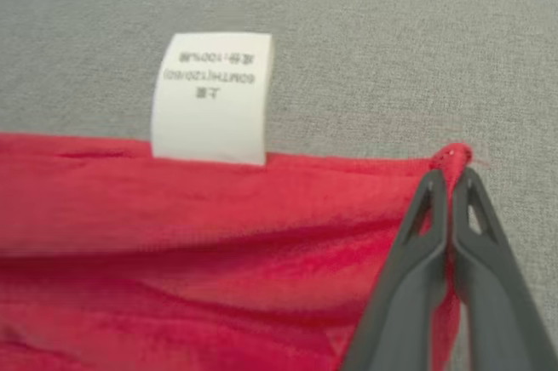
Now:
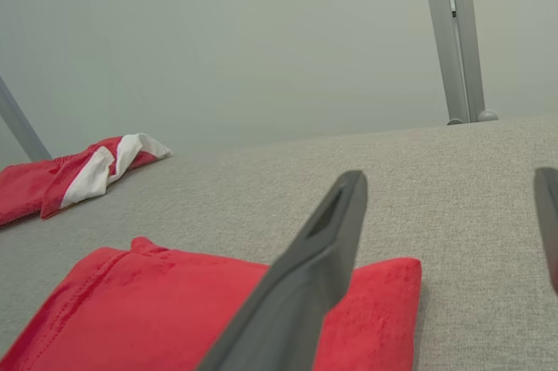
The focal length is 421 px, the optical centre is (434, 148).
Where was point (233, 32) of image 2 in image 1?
out of view
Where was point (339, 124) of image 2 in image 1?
out of view
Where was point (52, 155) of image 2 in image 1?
out of view
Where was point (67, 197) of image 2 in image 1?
out of view
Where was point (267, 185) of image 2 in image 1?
out of view
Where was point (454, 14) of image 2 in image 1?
out of view
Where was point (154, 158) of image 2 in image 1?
out of view
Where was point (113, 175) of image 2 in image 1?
out of view
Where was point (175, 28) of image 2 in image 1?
out of view
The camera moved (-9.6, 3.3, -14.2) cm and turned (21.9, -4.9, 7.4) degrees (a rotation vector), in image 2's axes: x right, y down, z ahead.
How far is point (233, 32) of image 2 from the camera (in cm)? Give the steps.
In image 1: out of view, so can't triangulate
Estimated depth ≈ 78.6 cm
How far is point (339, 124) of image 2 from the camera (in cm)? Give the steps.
In image 1: out of view, so can't triangulate
Estimated depth ≈ 85.0 cm
